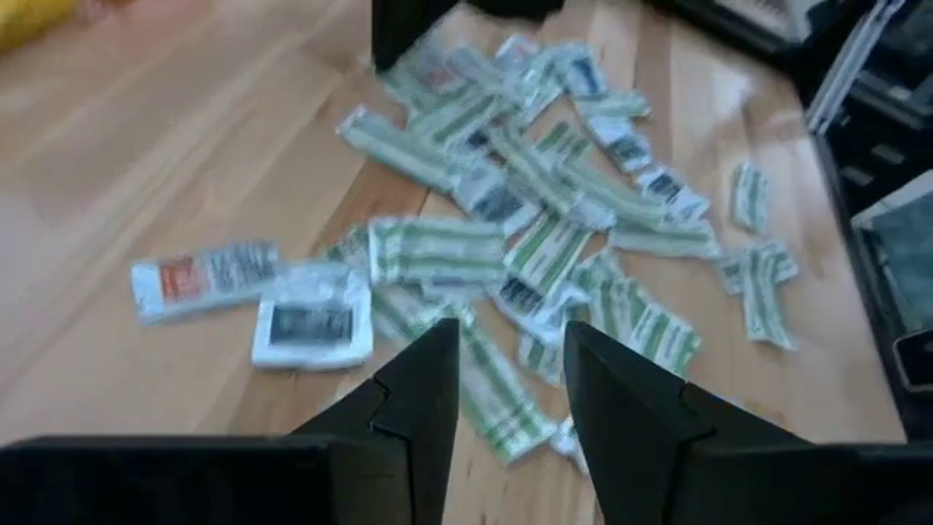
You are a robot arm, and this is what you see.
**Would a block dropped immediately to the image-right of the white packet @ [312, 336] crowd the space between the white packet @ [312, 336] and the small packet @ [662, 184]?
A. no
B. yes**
B

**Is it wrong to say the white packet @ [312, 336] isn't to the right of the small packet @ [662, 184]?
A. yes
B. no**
B

